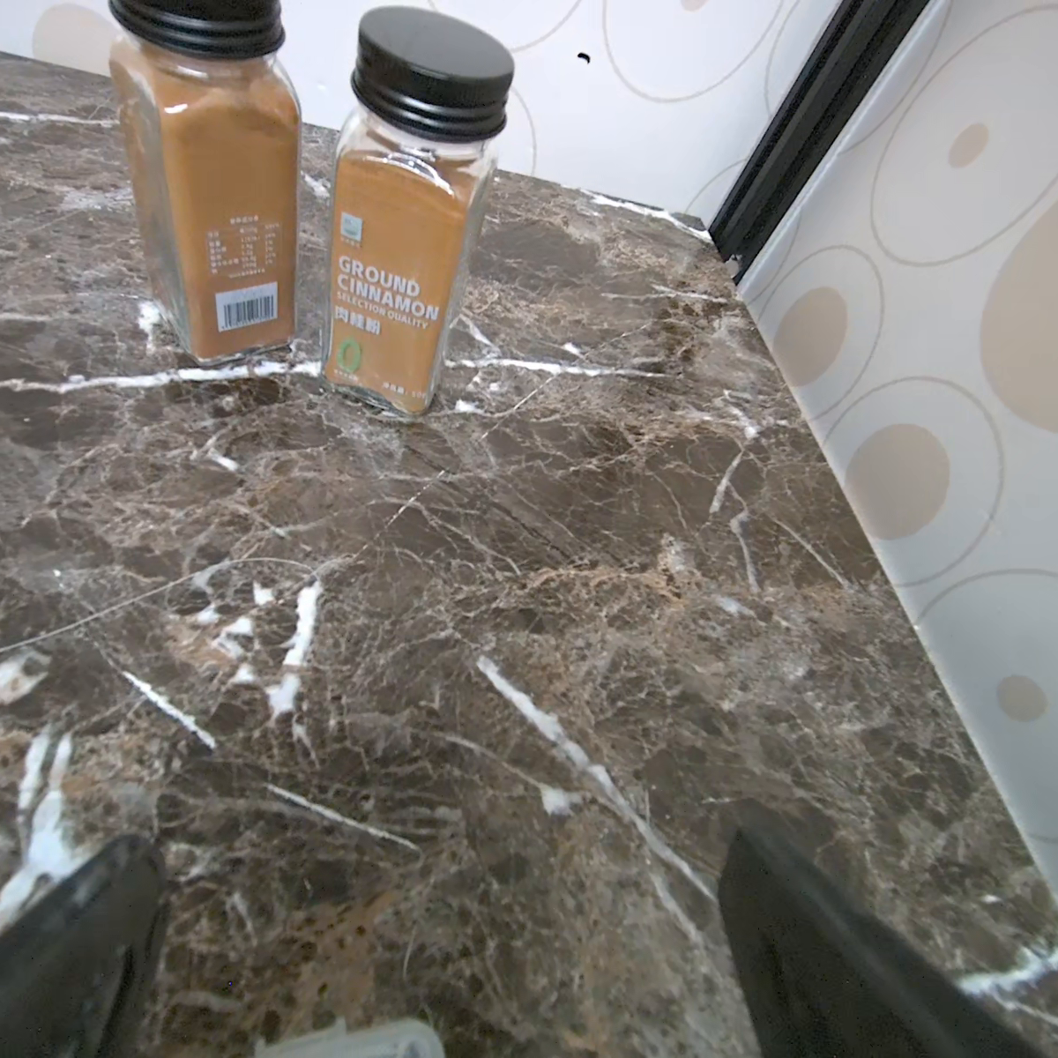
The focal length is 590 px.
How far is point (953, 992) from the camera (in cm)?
6.2
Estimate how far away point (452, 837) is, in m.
0.151
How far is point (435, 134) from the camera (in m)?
0.153
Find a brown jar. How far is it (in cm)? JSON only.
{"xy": [432, 75], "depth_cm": 14.5}
